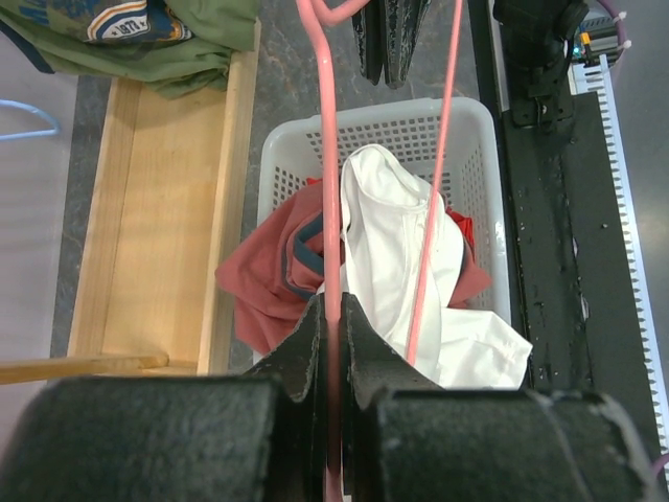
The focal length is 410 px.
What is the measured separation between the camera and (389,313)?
1.077 feet

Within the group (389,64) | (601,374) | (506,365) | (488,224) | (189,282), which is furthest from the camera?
(189,282)

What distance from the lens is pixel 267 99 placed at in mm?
637

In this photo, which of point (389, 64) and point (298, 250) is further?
point (298, 250)

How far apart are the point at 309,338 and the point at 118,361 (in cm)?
50.1

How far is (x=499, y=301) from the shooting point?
39.1 cm

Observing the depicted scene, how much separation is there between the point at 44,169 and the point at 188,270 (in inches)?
13.39

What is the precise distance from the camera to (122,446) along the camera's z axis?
0.103 feet

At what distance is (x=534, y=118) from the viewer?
1.669ft

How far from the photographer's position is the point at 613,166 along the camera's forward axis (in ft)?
1.580

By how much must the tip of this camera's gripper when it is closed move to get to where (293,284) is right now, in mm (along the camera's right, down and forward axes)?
(-46, 14, 265)

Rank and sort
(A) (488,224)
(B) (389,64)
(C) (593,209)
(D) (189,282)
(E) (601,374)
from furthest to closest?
(D) (189,282)
(C) (593,209)
(E) (601,374)
(A) (488,224)
(B) (389,64)

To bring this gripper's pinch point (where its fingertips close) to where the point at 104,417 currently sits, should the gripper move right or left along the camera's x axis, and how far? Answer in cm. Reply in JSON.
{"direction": "left", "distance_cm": 1.7}

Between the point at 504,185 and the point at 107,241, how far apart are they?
23.38 inches

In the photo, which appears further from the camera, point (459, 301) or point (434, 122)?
point (434, 122)

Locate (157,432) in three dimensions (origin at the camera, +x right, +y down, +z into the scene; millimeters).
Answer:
(-14, 14, 32)

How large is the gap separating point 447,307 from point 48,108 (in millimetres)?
761

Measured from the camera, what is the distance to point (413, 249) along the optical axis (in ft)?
1.140

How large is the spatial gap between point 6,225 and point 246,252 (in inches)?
18.52

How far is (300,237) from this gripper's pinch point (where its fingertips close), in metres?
0.269

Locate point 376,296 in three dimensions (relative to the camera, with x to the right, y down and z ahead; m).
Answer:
(0.030, 0.037, 0.344)

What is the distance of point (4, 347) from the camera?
616mm

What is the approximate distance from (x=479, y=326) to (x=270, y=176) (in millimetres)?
290

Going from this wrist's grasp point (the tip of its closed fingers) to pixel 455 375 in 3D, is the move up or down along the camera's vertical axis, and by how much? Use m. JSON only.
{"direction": "down", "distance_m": 0.101}

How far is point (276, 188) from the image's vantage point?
1.640ft

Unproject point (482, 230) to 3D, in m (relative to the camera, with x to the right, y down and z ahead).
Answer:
(0.151, -0.023, 0.437)
